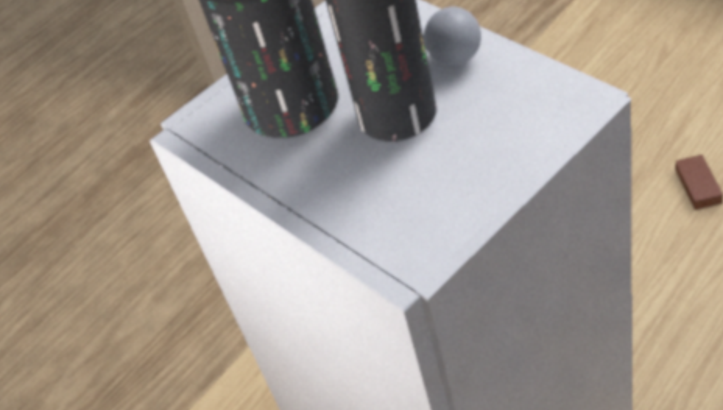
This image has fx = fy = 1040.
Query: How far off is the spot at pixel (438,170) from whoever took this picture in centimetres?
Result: 65.1
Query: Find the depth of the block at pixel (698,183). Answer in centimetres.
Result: 112.5
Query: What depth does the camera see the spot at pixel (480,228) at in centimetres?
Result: 61.2
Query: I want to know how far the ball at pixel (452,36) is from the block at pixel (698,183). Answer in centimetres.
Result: 54.7
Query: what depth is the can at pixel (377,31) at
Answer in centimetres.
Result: 60.4
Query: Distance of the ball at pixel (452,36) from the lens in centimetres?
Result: 68.5
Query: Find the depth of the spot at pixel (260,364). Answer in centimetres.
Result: 91.7
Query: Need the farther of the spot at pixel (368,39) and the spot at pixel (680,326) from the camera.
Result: spot at pixel (680,326)
